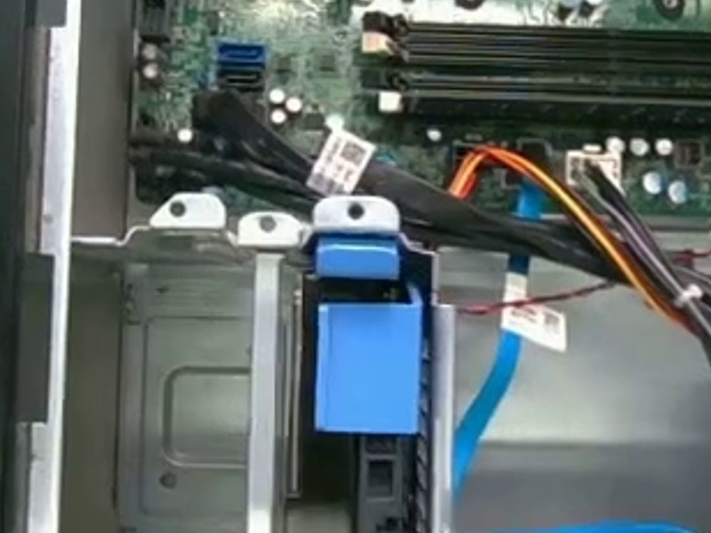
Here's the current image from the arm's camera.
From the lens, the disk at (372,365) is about 19cm away.
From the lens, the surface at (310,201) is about 27cm away.
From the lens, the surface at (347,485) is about 19cm away.
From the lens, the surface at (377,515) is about 19cm away.
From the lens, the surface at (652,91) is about 32cm away.
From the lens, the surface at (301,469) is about 19cm away.
